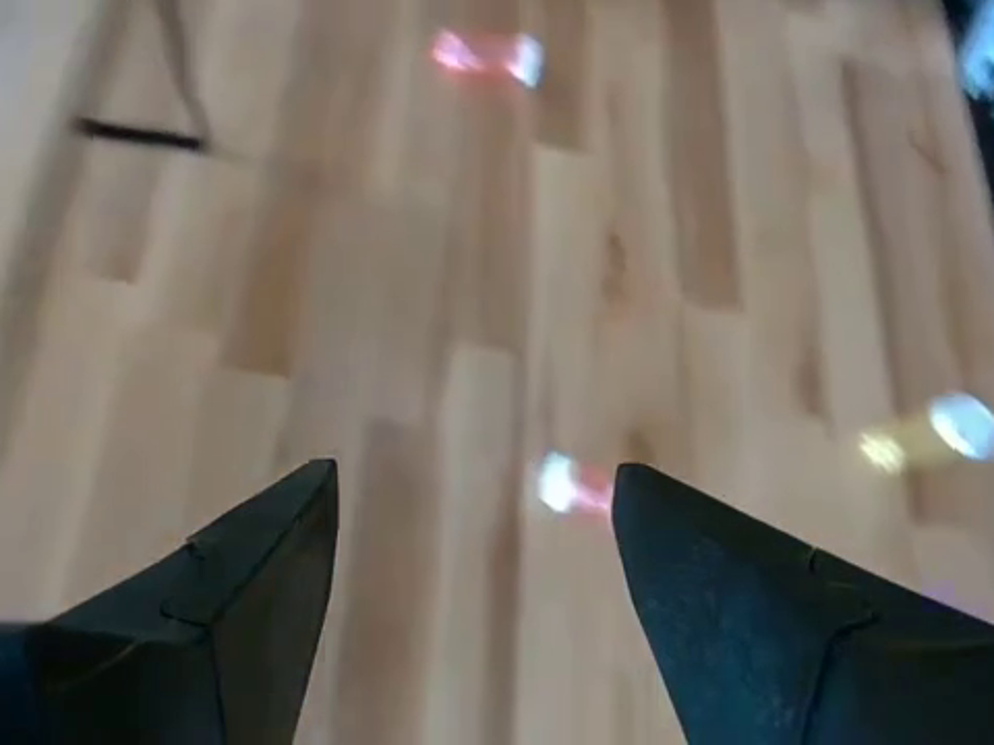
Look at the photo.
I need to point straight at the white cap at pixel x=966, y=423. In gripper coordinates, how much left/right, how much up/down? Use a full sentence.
The sideways and vertical offset from the gripper's axis to the white cap at pixel x=966, y=423 is 252 mm right and 76 mm down.
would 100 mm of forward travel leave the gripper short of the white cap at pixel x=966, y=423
yes
